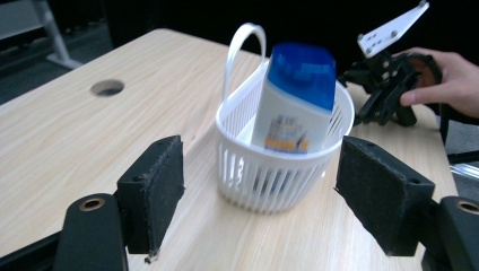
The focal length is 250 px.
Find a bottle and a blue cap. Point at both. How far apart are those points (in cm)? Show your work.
Bottle: at (296, 98), depth ≈ 19.2 cm
Blue cap: at (302, 72), depth ≈ 18.3 cm
Difference in the image plane ≈ 1.8 cm
Depth difference = 19.2 - 18.3 = 0.9 cm
Total distance = sqrt(difference in the image plane^2 + depth difference^2) = sqrt(1.8^2 + 0.9^2) = 2.0 cm
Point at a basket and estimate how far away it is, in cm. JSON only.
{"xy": [267, 177], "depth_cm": 21.4}
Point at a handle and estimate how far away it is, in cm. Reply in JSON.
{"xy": [249, 29], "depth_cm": 20.8}
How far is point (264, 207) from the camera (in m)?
0.25
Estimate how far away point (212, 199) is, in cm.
26.6
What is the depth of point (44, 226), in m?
0.23
